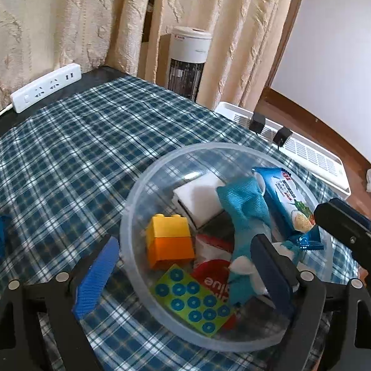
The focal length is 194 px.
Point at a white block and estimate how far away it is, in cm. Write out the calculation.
Position in the image: (200, 197)
Edges: (188, 182), (214, 216)
Size in pixels = √((214 - 188)² + (216 - 182)²) = 43 px
Actual size ≈ 4.3 cm
Distance from the camera = focal length · actual size / size in pixels = 194 · 4.3 / 43 = 19.4 cm
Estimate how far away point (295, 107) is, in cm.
206.4
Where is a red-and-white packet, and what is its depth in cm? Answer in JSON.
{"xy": [213, 274], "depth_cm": 14.7}
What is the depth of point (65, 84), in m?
0.35
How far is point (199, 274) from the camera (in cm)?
14.3
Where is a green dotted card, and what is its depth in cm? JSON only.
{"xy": [194, 299], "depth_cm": 12.0}
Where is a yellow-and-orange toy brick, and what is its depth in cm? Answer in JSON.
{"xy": [169, 239], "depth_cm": 14.9}
